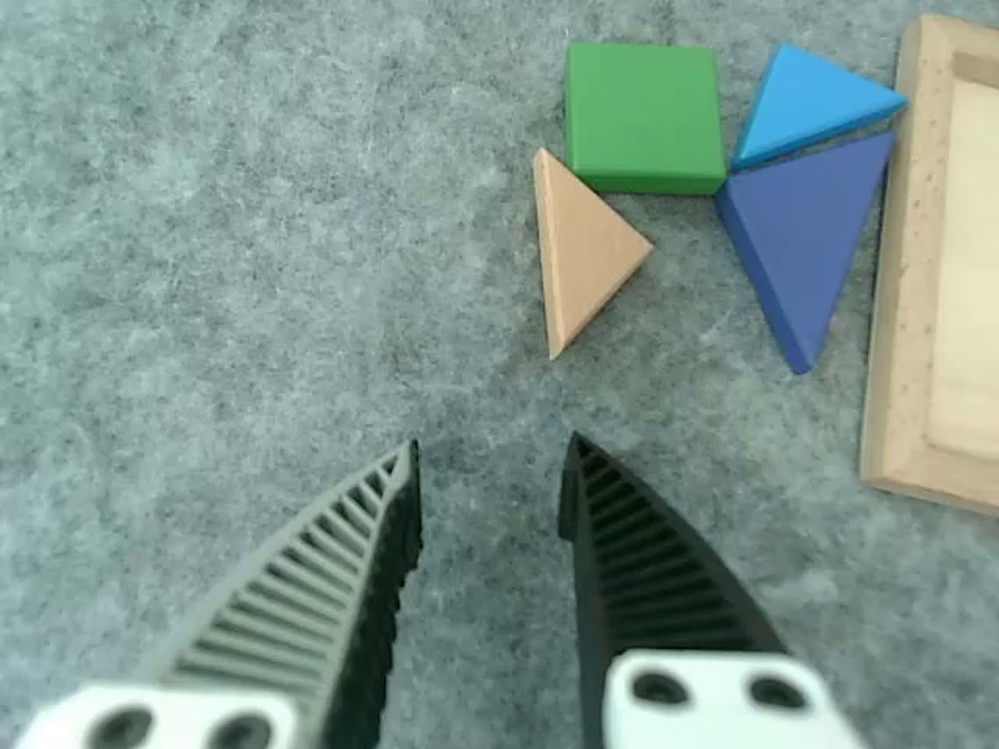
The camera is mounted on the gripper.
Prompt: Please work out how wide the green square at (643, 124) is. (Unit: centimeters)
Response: 3.5 centimeters.

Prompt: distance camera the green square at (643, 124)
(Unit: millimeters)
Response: 161 millimeters.

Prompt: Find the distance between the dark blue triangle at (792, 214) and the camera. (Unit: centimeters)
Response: 16.2 centimeters.

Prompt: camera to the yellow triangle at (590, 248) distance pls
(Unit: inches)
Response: 6.0 inches.

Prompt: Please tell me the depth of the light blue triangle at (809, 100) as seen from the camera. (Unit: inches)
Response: 6.6 inches.

